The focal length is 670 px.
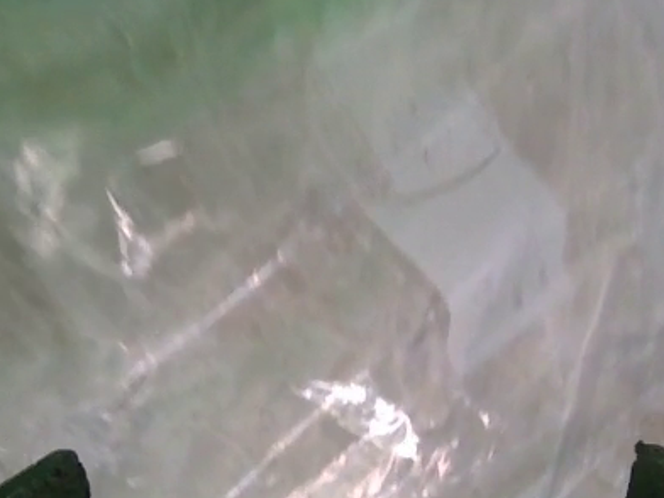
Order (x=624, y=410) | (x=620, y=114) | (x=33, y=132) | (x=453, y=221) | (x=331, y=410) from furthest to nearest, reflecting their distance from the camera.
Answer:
(x=620, y=114)
(x=624, y=410)
(x=453, y=221)
(x=331, y=410)
(x=33, y=132)

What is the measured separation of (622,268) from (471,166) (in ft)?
0.30

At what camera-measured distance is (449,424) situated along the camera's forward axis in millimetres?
259

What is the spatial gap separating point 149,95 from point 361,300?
0.345 feet

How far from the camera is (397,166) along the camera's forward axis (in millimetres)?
265

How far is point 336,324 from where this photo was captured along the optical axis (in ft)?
0.81

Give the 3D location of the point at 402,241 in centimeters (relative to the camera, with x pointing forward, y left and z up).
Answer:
(26.1, -2.8, 0.3)

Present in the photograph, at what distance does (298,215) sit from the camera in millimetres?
245

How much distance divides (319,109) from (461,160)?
66 mm

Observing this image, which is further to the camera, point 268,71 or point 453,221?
point 453,221

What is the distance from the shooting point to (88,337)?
212mm

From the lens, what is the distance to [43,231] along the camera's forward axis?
8.28 inches

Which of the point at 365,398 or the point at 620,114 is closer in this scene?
the point at 365,398

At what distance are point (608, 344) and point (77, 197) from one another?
0.23m

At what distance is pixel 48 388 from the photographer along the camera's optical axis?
8.07 inches

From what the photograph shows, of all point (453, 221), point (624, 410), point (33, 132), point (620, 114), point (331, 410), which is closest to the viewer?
point (33, 132)

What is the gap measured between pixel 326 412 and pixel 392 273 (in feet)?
0.19

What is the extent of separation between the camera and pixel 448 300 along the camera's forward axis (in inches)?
10.48

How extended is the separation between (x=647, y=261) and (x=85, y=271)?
25.1 cm

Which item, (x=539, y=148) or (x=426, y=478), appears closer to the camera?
(x=426, y=478)

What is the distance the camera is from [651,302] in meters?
0.31

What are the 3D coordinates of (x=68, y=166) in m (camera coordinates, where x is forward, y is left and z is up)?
(0.216, 0.085, 0.026)

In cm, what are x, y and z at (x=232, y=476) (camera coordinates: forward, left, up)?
(22.3, 3.3, -7.7)
